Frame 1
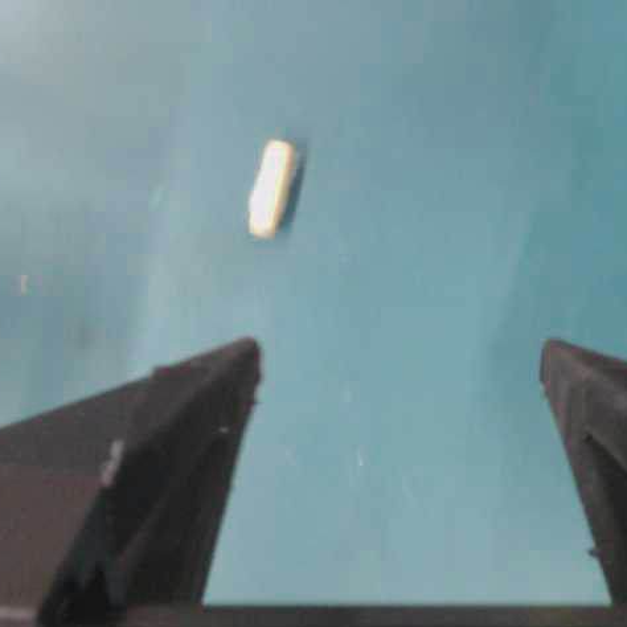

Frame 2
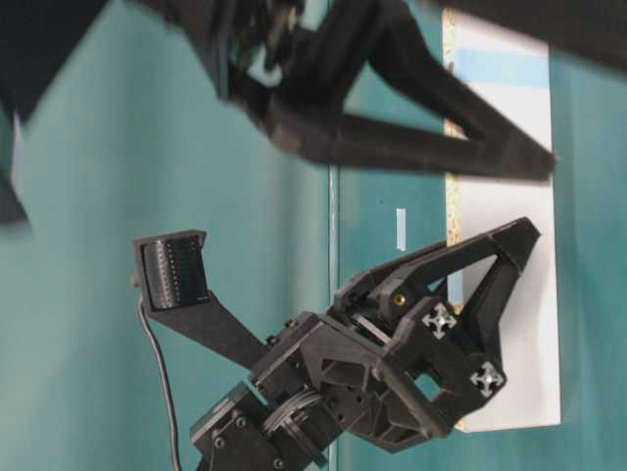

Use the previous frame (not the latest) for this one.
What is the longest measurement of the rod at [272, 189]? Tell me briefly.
2.9cm.
